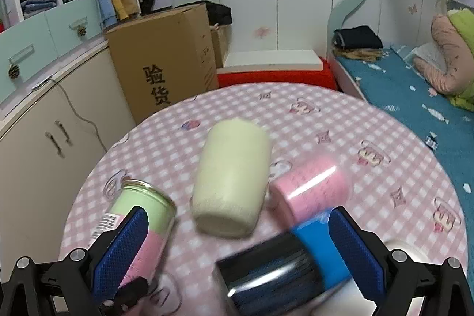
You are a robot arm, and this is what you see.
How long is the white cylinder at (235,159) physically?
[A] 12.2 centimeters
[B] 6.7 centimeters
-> A
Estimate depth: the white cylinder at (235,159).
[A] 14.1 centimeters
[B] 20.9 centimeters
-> B
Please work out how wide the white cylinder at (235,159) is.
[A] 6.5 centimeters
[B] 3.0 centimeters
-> A
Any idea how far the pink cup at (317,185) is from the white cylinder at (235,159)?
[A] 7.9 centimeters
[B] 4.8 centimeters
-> A
